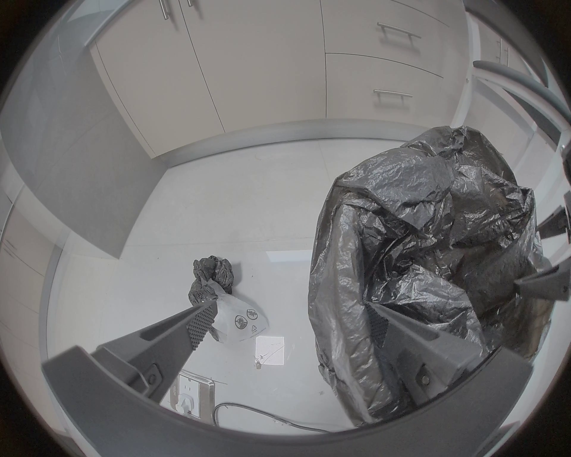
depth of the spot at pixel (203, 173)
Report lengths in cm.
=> 56.6 centimeters.
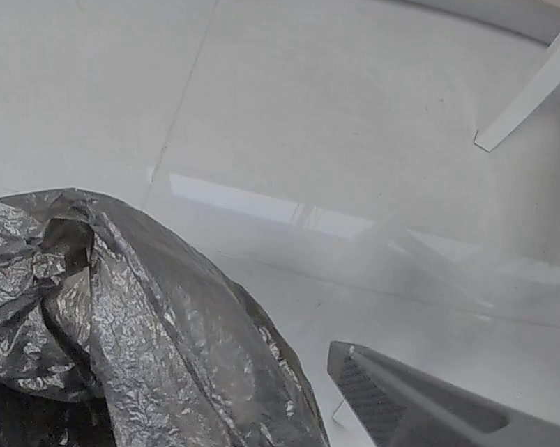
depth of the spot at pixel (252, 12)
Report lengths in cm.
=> 50.6 centimeters.
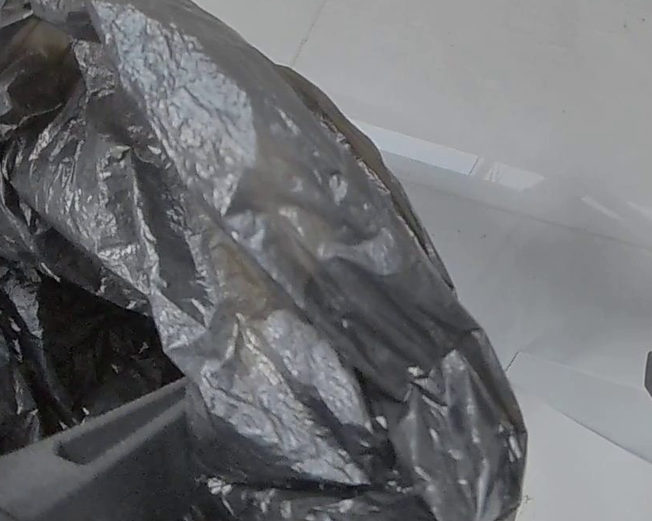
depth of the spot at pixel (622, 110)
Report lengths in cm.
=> 30.8 centimeters.
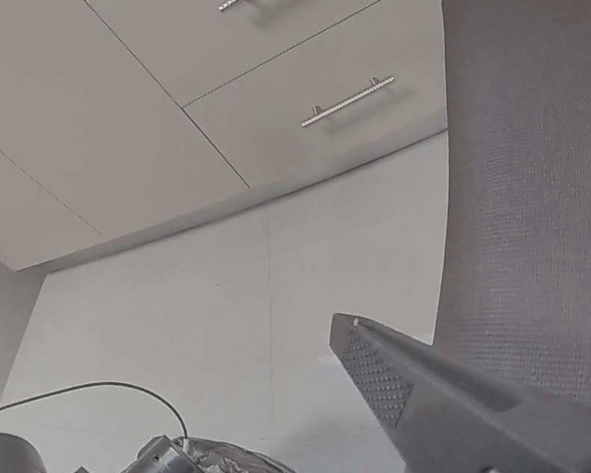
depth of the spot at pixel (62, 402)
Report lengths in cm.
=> 76.3 centimeters.
